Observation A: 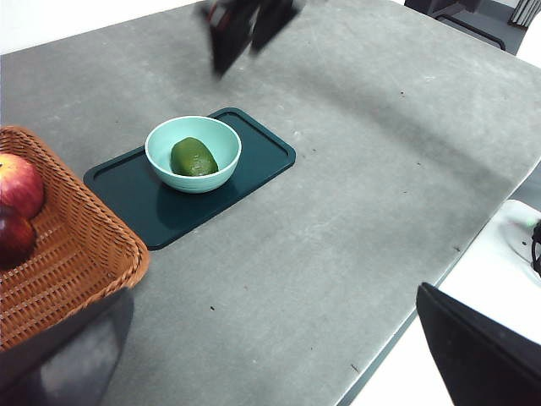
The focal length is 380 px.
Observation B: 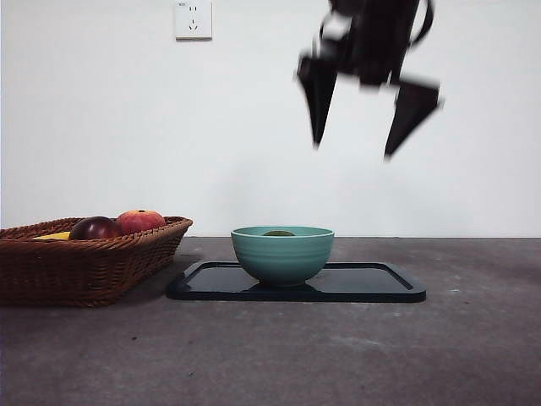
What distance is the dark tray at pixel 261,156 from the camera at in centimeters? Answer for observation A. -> 57.5
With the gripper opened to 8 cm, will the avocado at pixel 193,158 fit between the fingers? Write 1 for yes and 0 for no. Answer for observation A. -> 1
